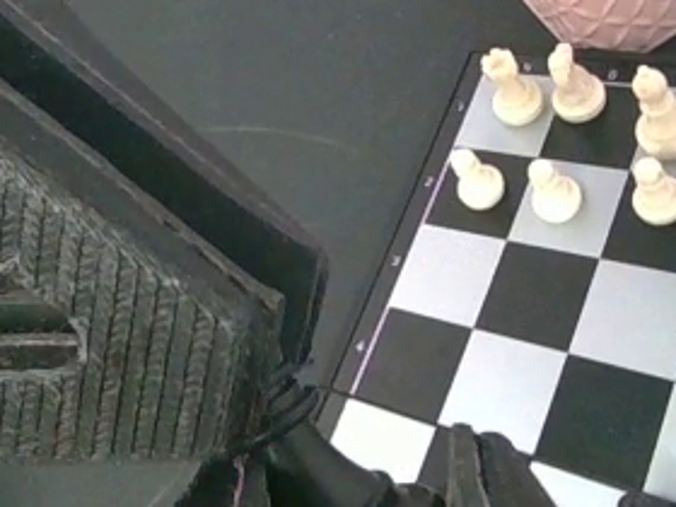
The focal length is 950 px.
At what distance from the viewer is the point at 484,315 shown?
30.1cm

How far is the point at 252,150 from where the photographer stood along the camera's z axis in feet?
1.325

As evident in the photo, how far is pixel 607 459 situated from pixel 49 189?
22.1cm

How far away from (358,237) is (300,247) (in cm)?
26.7

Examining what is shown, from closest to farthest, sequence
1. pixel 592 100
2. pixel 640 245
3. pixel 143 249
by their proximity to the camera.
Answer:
pixel 143 249
pixel 640 245
pixel 592 100

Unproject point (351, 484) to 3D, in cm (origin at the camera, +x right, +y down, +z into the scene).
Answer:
(0.1, 2.2, 9.4)

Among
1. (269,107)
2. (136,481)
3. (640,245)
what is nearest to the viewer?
(640,245)

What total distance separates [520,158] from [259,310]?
0.831 feet

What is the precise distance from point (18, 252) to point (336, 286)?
0.275 meters

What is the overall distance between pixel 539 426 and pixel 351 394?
63 millimetres

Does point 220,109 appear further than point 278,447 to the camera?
Yes

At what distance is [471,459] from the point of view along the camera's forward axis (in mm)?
86

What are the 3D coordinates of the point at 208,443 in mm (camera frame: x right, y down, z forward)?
(-11, 16, 82)

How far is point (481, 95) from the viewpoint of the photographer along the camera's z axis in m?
0.340

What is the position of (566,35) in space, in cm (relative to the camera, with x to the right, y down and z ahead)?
(8.3, -7.9, 33.7)

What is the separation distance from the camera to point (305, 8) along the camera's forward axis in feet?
1.418

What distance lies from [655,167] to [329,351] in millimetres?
127

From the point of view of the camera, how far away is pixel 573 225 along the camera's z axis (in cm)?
30.1

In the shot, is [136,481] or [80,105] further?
[136,481]

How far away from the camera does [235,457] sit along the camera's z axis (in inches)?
3.39

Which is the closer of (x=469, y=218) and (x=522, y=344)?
(x=522, y=344)

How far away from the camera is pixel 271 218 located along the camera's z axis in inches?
3.61

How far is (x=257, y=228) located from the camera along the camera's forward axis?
91mm
